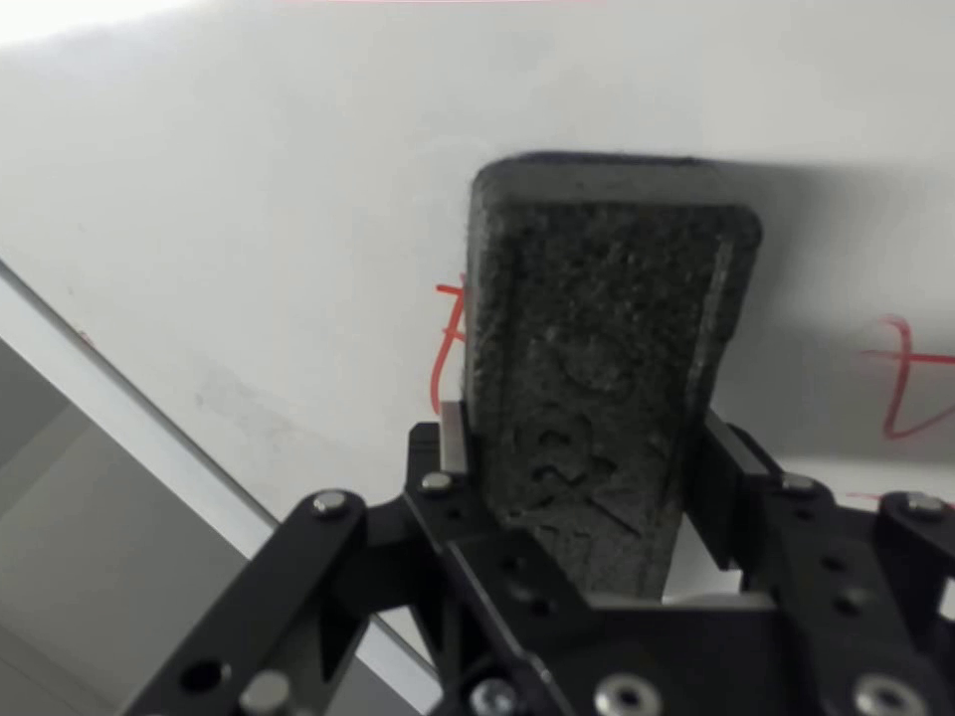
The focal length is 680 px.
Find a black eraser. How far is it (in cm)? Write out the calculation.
Position in the image: (608, 298)
Edges: (465, 363), (714, 382)
Apparent size = √((714 − 465)² + (382 − 363)²) = 250 px
Physical size ≈ 5.0 cm
Depth = focal length × physical size / apparent size = 680 × 5.0 / 250 = 13.6 cm
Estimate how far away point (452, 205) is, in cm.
16.2
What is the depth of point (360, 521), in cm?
11.4
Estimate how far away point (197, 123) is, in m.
0.17
